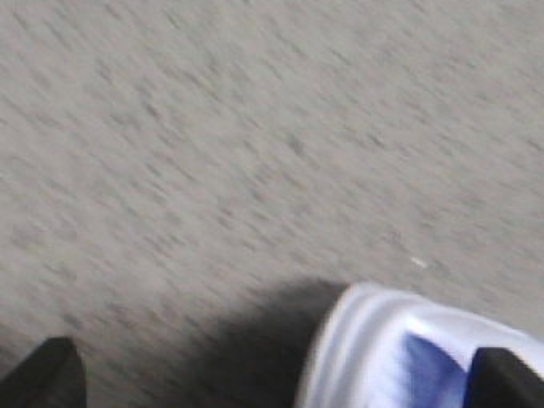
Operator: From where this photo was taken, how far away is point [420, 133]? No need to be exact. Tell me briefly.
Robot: It's roughly 0.27 meters from the lens.
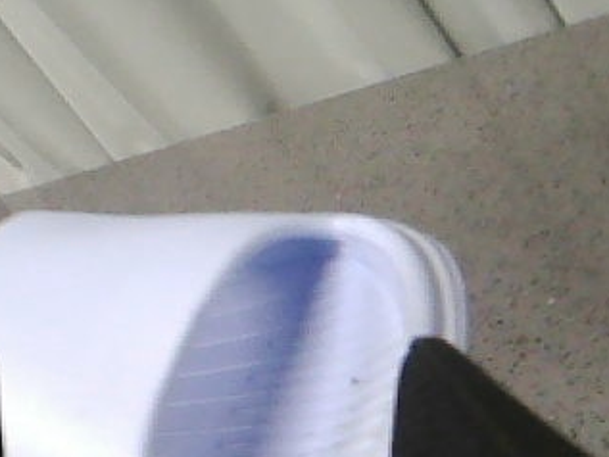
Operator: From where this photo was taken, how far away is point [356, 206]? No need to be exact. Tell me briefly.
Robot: It's roughly 0.59 meters from the lens.
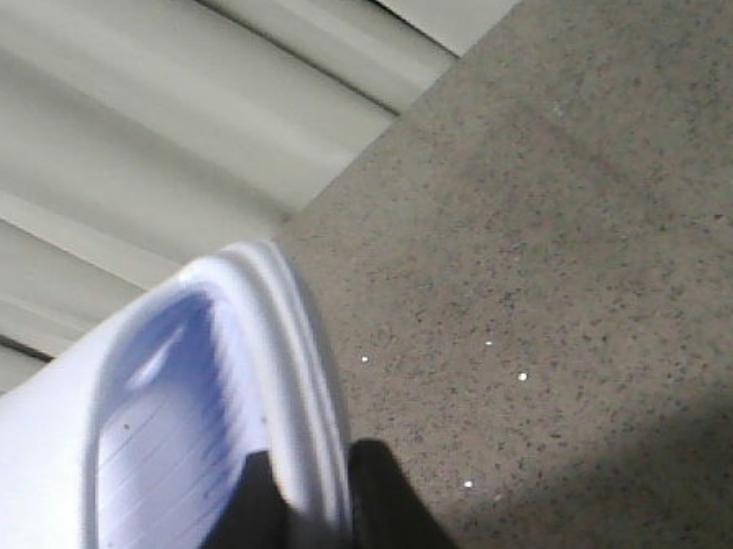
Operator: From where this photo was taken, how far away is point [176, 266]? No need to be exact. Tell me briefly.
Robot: It's roughly 0.83 meters from the lens.
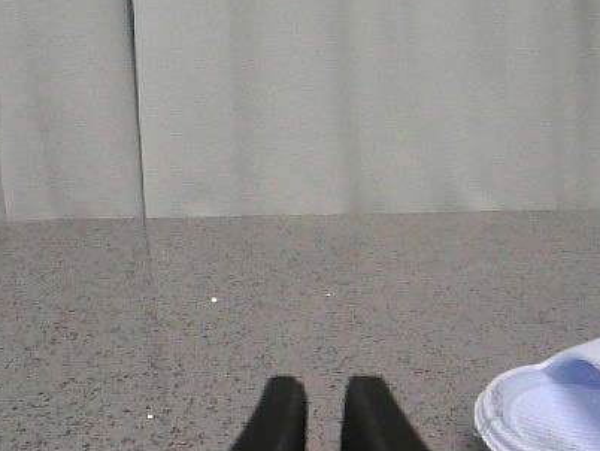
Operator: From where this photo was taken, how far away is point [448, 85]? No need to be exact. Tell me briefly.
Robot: It's roughly 0.63 meters from the lens.
